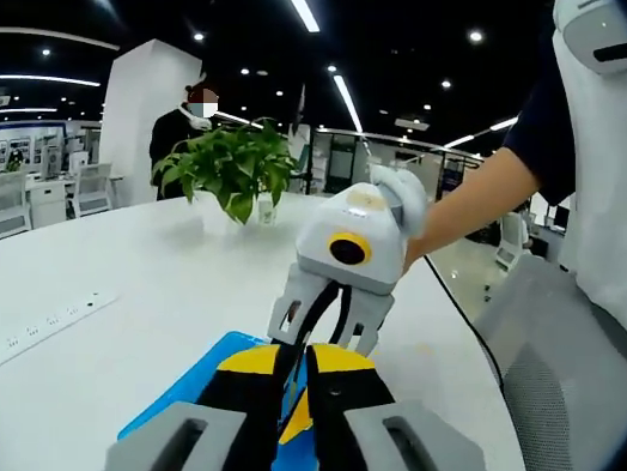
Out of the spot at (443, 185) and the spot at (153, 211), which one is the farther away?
spot at (443, 185)

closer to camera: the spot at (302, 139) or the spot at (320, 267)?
spot at (320, 267)

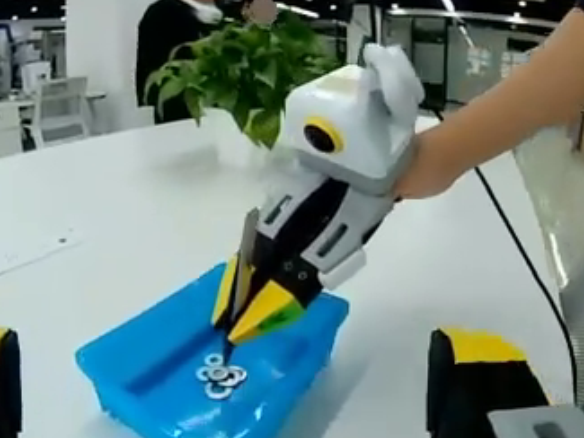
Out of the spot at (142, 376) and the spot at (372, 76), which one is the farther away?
spot at (142, 376)

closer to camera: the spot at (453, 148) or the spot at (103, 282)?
spot at (453, 148)

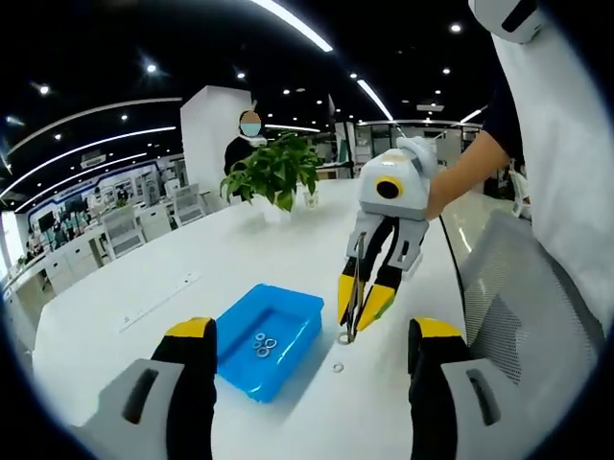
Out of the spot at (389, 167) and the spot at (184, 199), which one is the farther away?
spot at (184, 199)

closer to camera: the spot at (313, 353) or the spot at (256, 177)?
spot at (313, 353)

